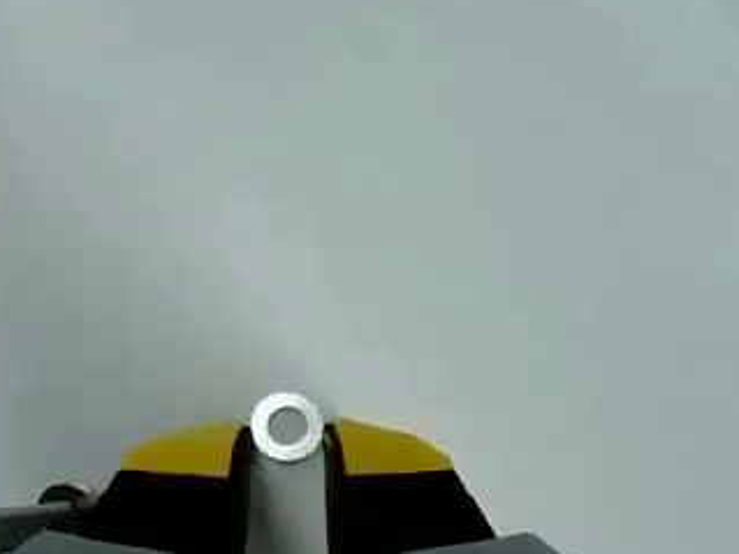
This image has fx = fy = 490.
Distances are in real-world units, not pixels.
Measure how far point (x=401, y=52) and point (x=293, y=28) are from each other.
~4.9 cm
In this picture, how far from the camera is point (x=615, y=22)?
~24.1 cm
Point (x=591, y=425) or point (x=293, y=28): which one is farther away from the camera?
Point (x=293, y=28)
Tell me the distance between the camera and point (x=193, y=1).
~18.9 cm
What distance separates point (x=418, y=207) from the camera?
~16.7 cm
